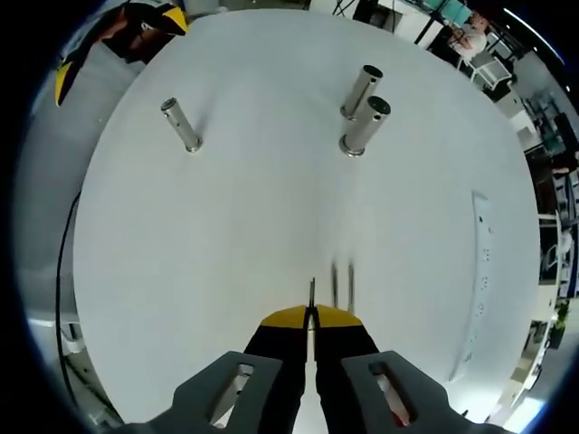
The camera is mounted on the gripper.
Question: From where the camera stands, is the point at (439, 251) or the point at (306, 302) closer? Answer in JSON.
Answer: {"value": "point at (306, 302)"}

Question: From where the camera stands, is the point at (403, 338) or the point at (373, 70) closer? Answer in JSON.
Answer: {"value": "point at (373, 70)"}

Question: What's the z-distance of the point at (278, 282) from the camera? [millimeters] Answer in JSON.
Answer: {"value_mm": 147}

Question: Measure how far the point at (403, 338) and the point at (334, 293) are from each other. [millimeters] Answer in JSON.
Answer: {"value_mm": 99}

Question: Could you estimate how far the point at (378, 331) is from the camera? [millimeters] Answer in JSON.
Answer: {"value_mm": 150}

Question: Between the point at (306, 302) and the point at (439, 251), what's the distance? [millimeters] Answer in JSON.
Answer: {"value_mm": 155}

